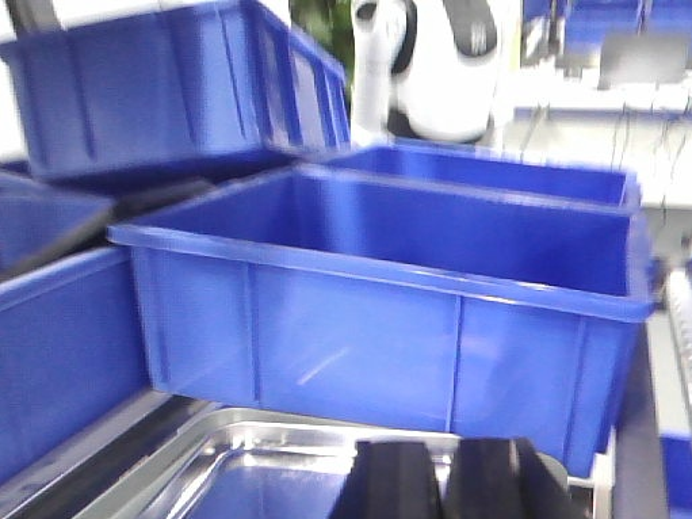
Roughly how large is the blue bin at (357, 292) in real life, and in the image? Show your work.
Real size ≈ 45.5 cm
Edges: (130, 246), (632, 348)
Apparent size = √((632 - 130)² + (348 - 246)²) = 512 px
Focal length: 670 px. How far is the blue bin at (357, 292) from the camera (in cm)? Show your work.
Distance = focal length × real size / apparent size = 670 × 45.5 / 512 = 59.5 cm
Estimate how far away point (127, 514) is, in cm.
51.8
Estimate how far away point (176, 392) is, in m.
0.674
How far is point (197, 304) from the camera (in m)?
0.628
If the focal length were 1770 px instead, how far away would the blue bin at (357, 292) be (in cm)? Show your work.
Distance = focal length × real size / apparent size = 1770 × 45.5 / 512 = 157.3 cm
